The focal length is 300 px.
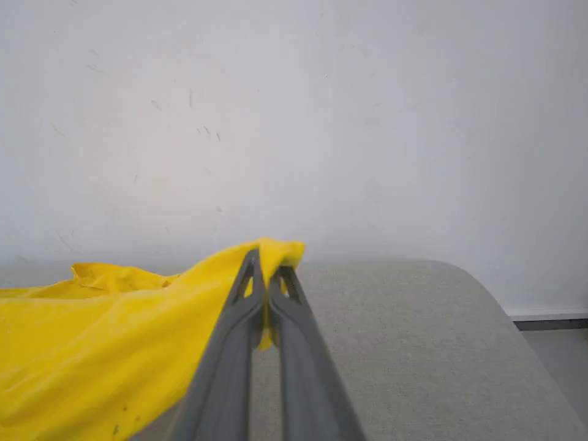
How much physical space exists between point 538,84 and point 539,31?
0.08 meters

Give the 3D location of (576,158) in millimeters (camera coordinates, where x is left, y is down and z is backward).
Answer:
(-515, -112, -575)

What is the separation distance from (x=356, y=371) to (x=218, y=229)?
408 millimetres

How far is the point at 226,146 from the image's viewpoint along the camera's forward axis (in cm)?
54.0

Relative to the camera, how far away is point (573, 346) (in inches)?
28.23

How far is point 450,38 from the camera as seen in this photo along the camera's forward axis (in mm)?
459

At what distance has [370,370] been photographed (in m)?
0.35

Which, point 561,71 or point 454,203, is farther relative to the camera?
point 454,203

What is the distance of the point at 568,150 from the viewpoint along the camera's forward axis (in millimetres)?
565

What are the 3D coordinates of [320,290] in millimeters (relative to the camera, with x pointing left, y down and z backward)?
(-39, 106, -463)

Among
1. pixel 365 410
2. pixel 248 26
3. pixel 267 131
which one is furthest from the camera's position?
pixel 267 131

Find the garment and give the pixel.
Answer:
(30, 342)

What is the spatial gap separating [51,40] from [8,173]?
0.30 meters

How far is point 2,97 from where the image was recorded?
473 mm

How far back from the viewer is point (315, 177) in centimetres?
58.1

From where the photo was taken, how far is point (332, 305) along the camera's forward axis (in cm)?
43.5

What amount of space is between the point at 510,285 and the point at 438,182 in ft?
1.21

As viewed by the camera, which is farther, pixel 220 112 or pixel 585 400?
pixel 585 400
